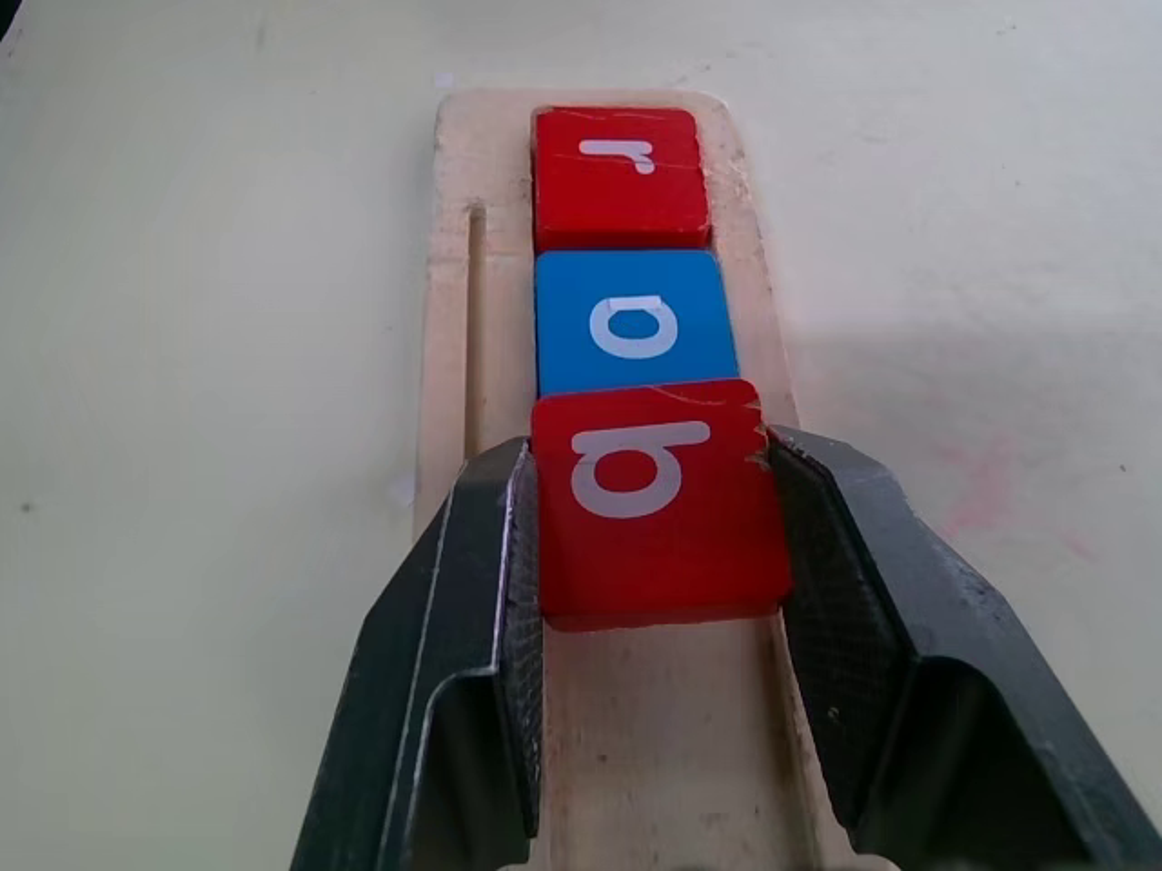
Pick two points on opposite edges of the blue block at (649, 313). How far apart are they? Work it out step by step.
Real span ≈ 3.2 cm
Edge pixels: (537, 324), (726, 307)
Apparent span = √((726 - 537)² + (324 - 307)²) = 190 px
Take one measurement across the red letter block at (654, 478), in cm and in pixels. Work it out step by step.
Real span ≈ 3.1 cm
Edge pixels: (646, 389), (668, 622)
Apparent span = √((668 - 646)² + (622 - 389)²) = 234 px
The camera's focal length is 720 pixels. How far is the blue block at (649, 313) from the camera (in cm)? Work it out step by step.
Depth = focal length · real span / apparent span = 720 · 3.2 / 190 = 12.1 cm
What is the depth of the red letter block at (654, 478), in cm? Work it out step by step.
Depth = focal length · real span / apparent span = 720 · 3.1 / 234 = 9.5 cm
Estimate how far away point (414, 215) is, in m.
0.137
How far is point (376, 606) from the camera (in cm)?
6.4
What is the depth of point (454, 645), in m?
0.060
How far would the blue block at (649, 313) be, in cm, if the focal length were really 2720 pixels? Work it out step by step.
Depth = focal length · real span / apparent span = 2720 · 3.2 / 190 = 45.8 cm
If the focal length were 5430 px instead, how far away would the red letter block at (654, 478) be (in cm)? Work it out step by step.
Depth = focal length · real span / apparent span = 5430 · 3.1 / 234 = 71.9 cm
